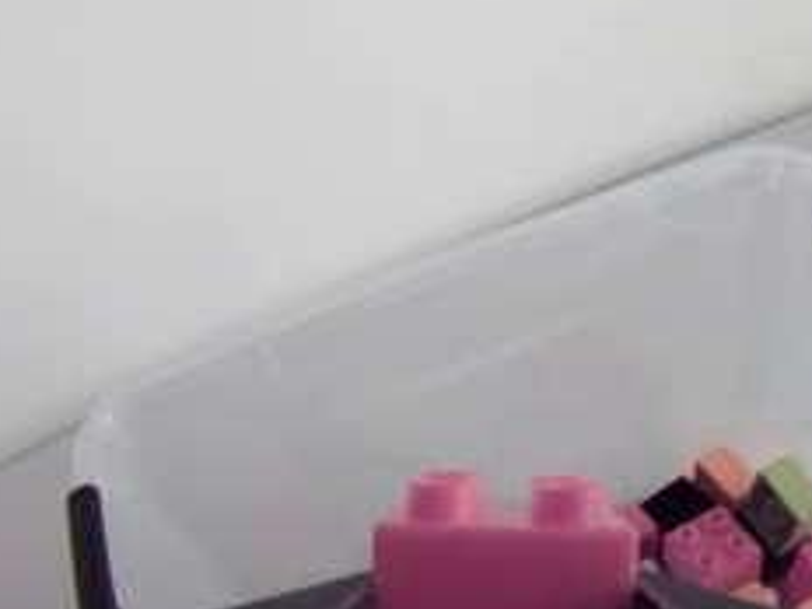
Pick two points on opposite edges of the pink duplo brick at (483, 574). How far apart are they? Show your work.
Physical span: about 3.3 cm
Opposite edges: (374, 569), (636, 583)
Apparent span = sqrt((636 - 374)^2 + (583 - 569)^2) = 262 px
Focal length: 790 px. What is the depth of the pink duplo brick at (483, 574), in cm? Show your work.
Distance from the camera = focal length * physical span / apparent span = 790 * 3.3 / 262 = 10.0 cm
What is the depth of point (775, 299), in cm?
31.7
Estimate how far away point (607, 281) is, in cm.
28.7
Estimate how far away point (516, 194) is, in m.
0.584
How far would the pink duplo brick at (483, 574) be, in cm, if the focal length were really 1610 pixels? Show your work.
Distance from the camera = focal length * physical span / apparent span = 1610 * 3.3 / 262 = 20.3 cm
